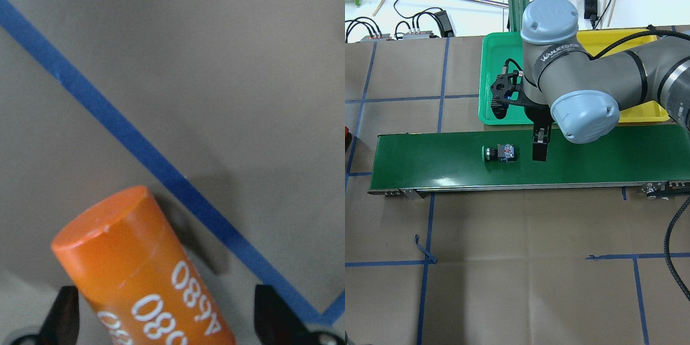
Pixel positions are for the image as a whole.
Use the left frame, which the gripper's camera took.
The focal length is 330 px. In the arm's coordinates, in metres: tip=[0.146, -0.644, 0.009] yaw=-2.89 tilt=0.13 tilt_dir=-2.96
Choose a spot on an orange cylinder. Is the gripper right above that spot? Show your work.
Orange cylinder: pixel (141, 287)
Spot straight below the gripper: (168, 293)
Gap right in the picture ≈ -0.018 m
Gap up in the picture ≈ 0.021 m
Picture right, in the arm's axes = (cos(yaw), sin(yaw)) = (cos(-2.89), sin(-2.89)) = (-0.969, -0.249)
Picture up, in the arm's axes = (-sin(yaw), cos(yaw)) = (0.249, -0.969)
Move = gap right * picture right + gap up * picture up = -0.018 * (-0.969, -0.249) + 0.021 * (0.249, -0.969) = (0.023, -0.016) m
Target = tip + move = (0.146, -0.644) + (0.023, -0.016) = (0.169, -0.660) m
Length of the move = sqrt(0.023^2 + (-0.016)^2) = 0.028 m
Lined up (within 0.02 m)? 0.028 >= 0.02, so no
